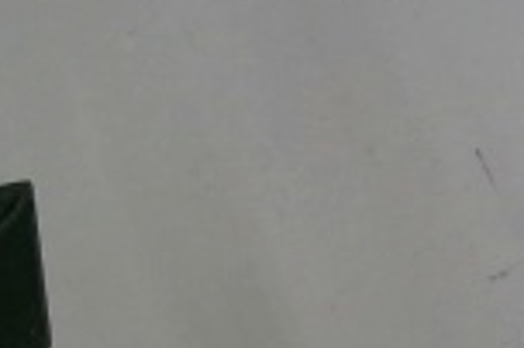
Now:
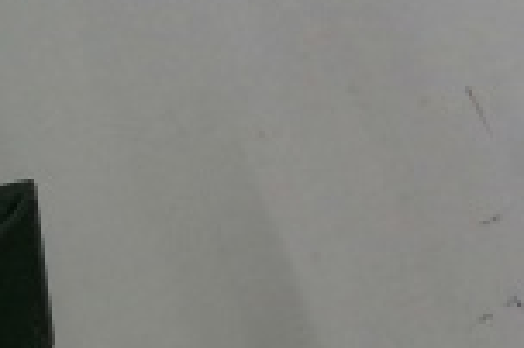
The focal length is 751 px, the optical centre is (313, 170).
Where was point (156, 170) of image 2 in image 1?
[182, 221]
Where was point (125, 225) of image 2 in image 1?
[152, 273]
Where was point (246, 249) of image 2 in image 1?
[266, 299]
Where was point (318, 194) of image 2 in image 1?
[335, 247]
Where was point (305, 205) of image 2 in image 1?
[322, 257]
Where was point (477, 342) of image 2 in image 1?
out of view
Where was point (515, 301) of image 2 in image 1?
out of view
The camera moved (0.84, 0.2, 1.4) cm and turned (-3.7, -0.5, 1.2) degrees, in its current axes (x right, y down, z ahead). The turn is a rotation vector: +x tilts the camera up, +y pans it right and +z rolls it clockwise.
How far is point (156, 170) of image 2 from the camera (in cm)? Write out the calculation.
Same point in image 1: (182, 221)
Lens distortion: small
With the camera's turn undone = (182, 221) rotated by (3.7, 0.5, -1.2) degrees = (190, 175)
Disparity in x = 190 − 156 = 34 px
Pixels from centre = 190 − 313 = -123 px
Depth = (focal length × move right − pixels from centre × move ahead) ÷ disparity = (751 × 0.84 − (-123) × 1.4) ÷ 34 = (630.84 − (-172.2)) ÷ 34 = 803.04 ÷ 34 = 23.6 cm
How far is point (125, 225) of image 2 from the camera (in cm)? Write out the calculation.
Same point in image 1: (152, 273)
Lens distortion: small
With the camera's turn undone = (152, 273) rotated by (3.7, 0.5, -1.2) degrees = (162, 227)
Disparity in x = 162 − 125 = 37 px
Pixels from centre = 162 − 313 = -151 px
Depth = (focal length × move right − pixels from centre × move ahead) ÷ disparity = (751 × 0.84 − (-151) × 1.4) ÷ 37 = (630.84 − (-211.4)) ÷ 37 = 842.24 ÷ 37 = 22.8 cm
